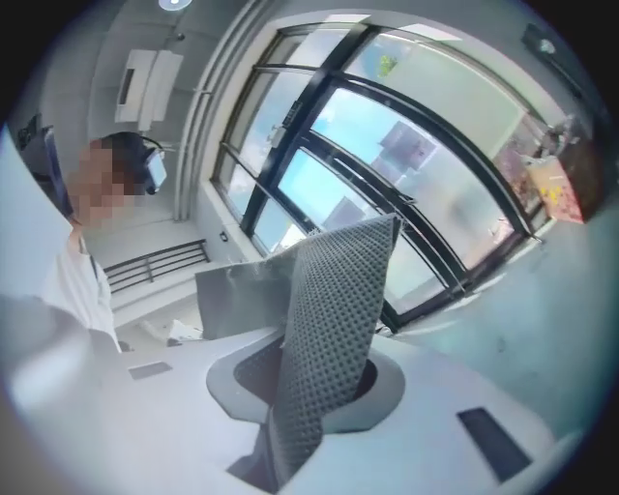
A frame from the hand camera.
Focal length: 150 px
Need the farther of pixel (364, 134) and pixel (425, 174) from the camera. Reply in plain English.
Of pixel (364, 134) and pixel (425, 174), the more distant from the viewpoint is pixel (364, 134).
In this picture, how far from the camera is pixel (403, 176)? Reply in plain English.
The distance between the lens and pixel (403, 176) is 1.027 metres.
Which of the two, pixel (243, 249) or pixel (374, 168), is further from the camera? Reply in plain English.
Looking at pixel (243, 249) and pixel (374, 168), the one further back is pixel (243, 249).
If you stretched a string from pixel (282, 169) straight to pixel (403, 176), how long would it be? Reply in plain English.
From pixel (282, 169) to pixel (403, 176) it is 1.382 metres.
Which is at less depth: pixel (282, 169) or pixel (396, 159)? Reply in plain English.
Weighing pixel (282, 169) against pixel (396, 159) for camera distance, the nearer is pixel (396, 159).
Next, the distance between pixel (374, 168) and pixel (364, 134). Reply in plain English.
Straight-line distance, pixel (374, 168) to pixel (364, 134): 0.352 metres.
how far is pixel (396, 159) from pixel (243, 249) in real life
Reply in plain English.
The real-world distance between pixel (243, 249) and pixel (396, 159) is approximately 2.183 metres.
